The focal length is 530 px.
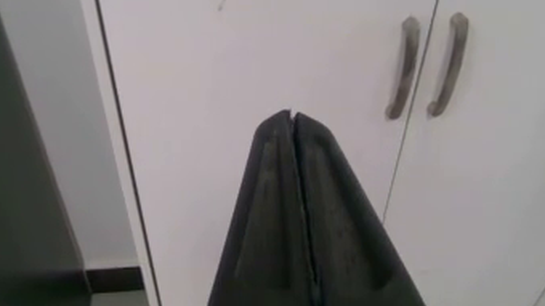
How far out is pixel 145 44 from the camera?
37.5cm

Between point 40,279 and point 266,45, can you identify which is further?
point 40,279

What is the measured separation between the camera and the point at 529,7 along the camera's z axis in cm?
39.9

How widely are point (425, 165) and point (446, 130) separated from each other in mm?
43

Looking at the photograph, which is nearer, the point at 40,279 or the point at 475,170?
the point at 475,170

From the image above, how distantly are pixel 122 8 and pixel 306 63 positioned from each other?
0.464 feet

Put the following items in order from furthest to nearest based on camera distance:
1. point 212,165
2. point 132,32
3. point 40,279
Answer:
1. point 40,279
2. point 212,165
3. point 132,32

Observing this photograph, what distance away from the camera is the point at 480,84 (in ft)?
1.449

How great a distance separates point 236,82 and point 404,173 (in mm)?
193

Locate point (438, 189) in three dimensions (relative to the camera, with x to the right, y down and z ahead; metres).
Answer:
(0.160, 0.036, 0.521)

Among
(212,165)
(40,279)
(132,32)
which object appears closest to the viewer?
(132,32)

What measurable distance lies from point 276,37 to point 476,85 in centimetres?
17.5

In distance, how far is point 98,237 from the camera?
0.900 meters

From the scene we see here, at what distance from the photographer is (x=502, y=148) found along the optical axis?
1.615 ft

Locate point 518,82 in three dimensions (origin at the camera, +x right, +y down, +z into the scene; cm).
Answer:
(20.2, -5.8, 44.5)

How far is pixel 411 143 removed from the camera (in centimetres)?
47.8

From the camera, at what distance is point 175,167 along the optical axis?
458mm

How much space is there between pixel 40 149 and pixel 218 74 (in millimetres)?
452

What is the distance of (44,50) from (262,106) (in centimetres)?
37.5

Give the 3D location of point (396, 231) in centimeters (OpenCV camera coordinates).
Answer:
(12.8, 8.2, 55.8)

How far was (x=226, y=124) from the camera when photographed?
435 millimetres

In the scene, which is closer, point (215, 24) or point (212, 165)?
point (215, 24)

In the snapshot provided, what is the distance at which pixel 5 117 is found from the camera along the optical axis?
0.627m
